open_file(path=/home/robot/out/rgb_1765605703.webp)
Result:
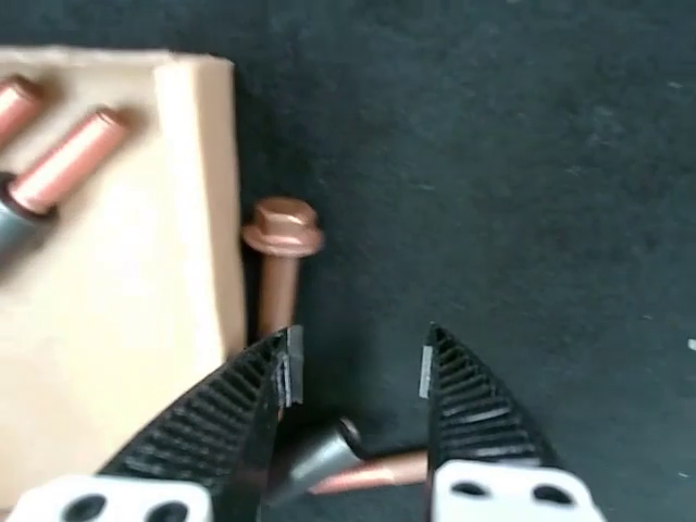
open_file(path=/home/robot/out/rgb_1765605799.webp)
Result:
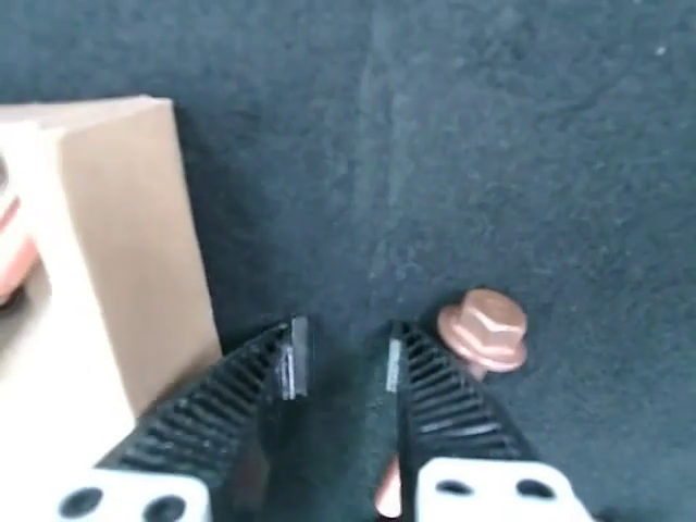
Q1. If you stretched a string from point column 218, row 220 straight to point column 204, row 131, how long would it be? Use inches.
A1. 0.8 inches

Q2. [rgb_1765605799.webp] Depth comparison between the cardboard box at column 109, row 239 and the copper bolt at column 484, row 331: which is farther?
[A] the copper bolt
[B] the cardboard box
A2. [A]

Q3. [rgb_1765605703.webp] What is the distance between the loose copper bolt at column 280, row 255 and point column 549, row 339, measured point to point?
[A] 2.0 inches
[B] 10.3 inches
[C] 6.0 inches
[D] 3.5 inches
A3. [D]

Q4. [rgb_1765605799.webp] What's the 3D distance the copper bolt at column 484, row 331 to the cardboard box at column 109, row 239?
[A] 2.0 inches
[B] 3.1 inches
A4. [B]

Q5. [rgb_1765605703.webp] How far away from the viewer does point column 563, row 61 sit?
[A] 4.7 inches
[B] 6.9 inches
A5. [A]

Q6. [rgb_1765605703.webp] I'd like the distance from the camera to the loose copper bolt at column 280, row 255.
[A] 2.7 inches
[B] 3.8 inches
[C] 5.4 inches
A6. [C]

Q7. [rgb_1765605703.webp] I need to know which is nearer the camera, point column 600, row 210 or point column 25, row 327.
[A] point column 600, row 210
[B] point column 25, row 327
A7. [A]

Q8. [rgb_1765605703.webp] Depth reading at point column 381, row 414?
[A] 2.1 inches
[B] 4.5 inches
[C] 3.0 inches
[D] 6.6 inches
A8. [D]

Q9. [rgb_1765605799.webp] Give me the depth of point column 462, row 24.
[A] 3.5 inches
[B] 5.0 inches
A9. [A]

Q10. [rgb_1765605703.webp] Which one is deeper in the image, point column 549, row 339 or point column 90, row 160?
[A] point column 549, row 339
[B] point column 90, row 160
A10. [A]

